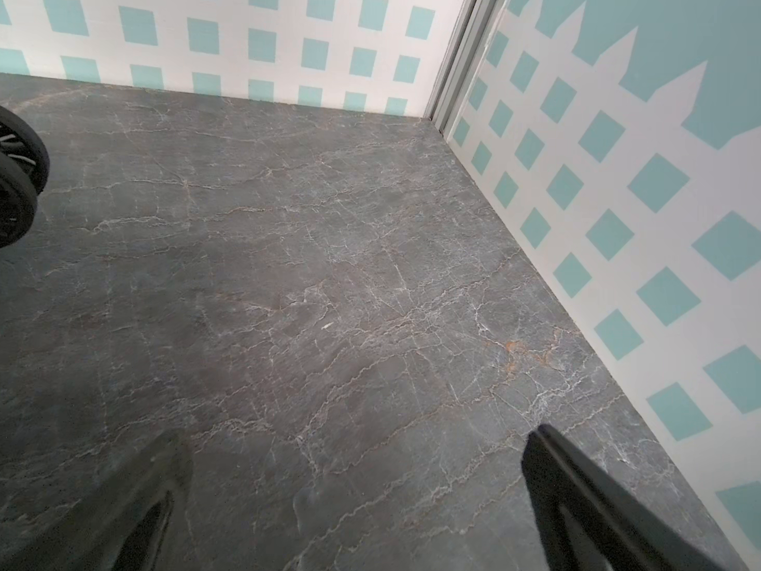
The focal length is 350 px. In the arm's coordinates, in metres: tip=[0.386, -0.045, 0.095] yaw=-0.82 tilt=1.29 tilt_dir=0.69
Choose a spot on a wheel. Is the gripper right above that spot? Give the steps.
Wheel: at (8, 128)
Going straight down, the gripper lands at: (318, 534)
Gap right in the image ≈ -0.201 m
Gap up in the image ≈ 0.154 m
Image right, in the arm's axes = (cos(yaw), sin(yaw)) = (cos(-0.82), sin(-0.82)) = (0.682, -0.731)
Image up, in the arm's axes = (-sin(yaw), cos(yaw)) = (0.731, 0.682)
Move = gap right × image right + gap up × image up = -0.201 × (0.682, -0.731) + 0.154 × (0.731, 0.682) = (-0.025, 0.252) m
Target = tip + move = (0.386, -0.045) + (-0.025, 0.252) = (0.361, 0.207) m
Length of the move = √((-0.025)² + 0.252²) = 0.253 m
Lined up (within 0.02 m)? 0.253 ≥ 0.02, so no
